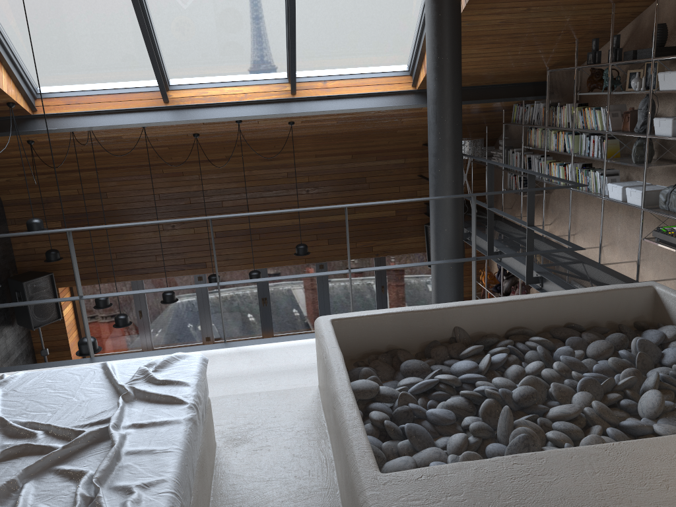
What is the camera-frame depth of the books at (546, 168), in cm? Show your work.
Opposite edges: (547, 156), (545, 181)
Real size parallel to the image plane ~ 28.3 cm
Size in pixels = sqrt((547 - 545)**2 + (181 - 156)**2) = 25 px
Focal length ~ 590 px
Depth = focal length * real size / size in pixels = 590 * 28.3 / 25 = 667.9 cm
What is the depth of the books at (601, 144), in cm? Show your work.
Opposite edges: (601, 135), (601, 157)
Real size parallel to the image plane ~ 20.8 cm
Size in pixels = 157 - 135 = 22 px
Depth = focal length * real size / size in pixels = 590 * 20.8 / 22 = 557.8 cm
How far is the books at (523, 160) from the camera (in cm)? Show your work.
Opposite edges: (519, 149), (519, 167)
Real size parallel to the image plane ~ 21.5 cm
Size in pixels = 167 - 149 = 18 px
Depth = focal length * real size / size in pixels = 590 * 21.5 / 18 = 704.7 cm
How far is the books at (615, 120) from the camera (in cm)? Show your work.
Opposite edges: (616, 110), (616, 131)
Real size parallel to the image plane ~ 18.6 cm
Size in pixels = 131 - 110 = 21 px
Depth = focal length * real size / size in pixels = 590 * 18.6 / 21 = 522.6 cm
